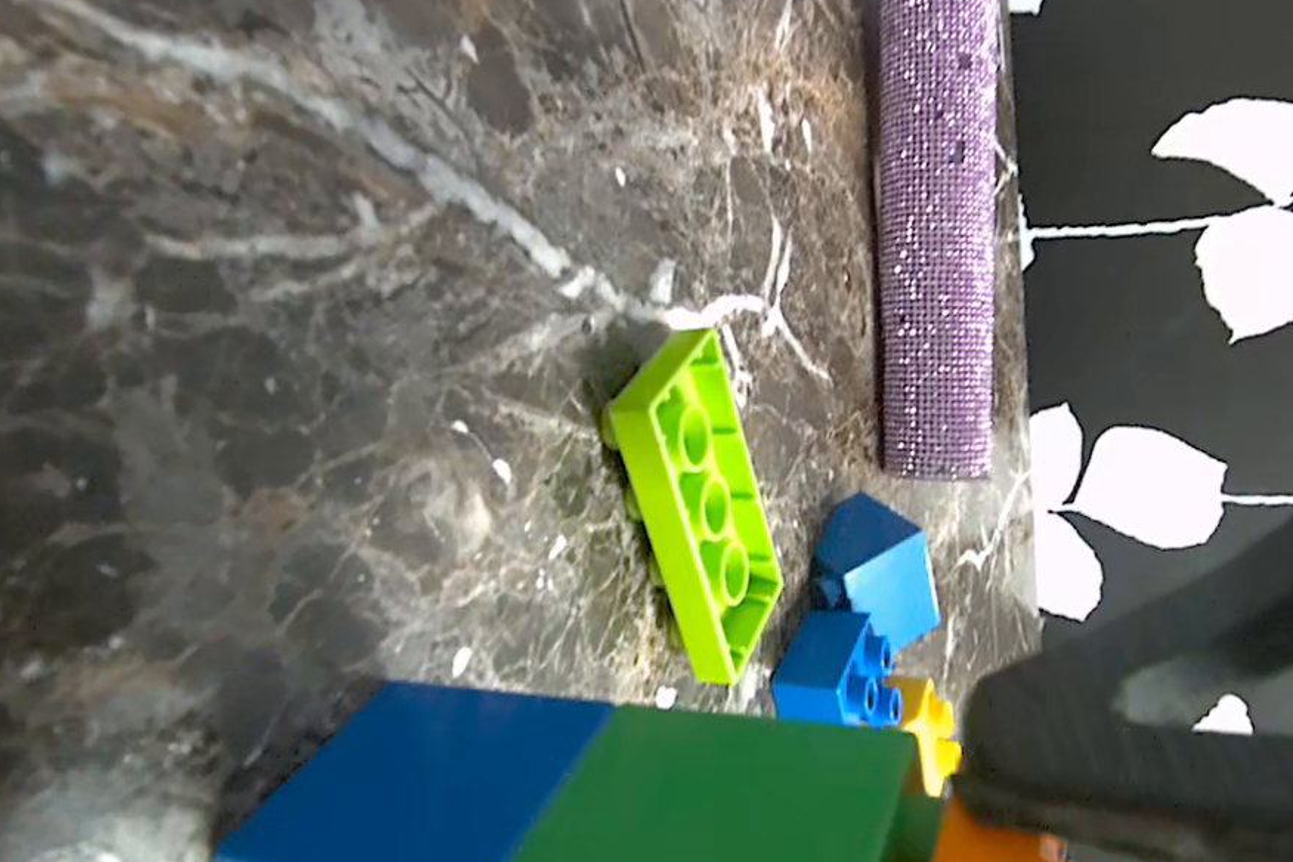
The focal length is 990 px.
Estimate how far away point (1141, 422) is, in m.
0.676
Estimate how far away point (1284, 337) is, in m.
0.635
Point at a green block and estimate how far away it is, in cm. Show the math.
Location: (677, 419)
Opposite edges: (655, 356), (740, 671)
Size in pixels = sqrt((740 - 655)**2 + (671 - 356)**2) = 326 px
Real size ~ 6.9 cm
Depth = focal length * real size / size in pixels = 990 * 6.9 / 326 = 21.0 cm
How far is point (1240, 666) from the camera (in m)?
0.106
